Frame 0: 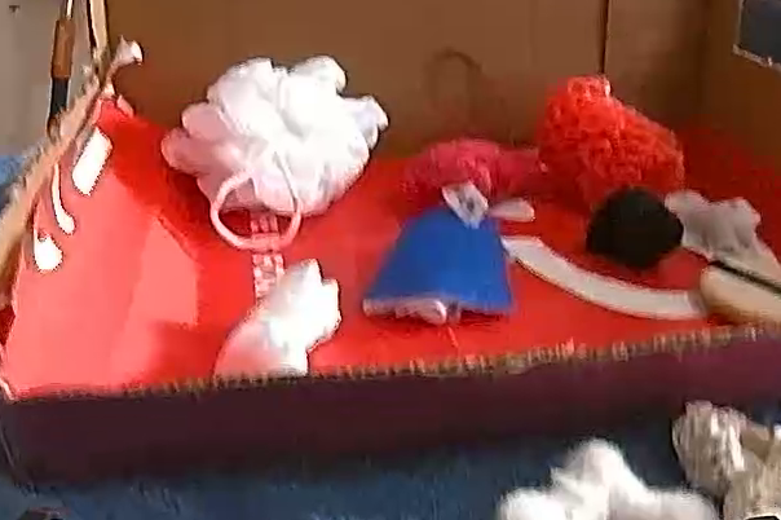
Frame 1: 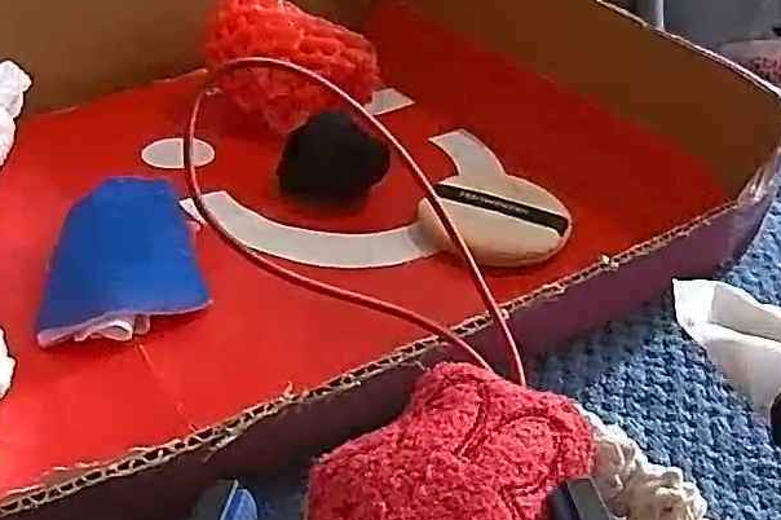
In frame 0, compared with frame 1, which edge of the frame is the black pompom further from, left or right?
left
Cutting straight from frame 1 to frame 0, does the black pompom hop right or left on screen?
right
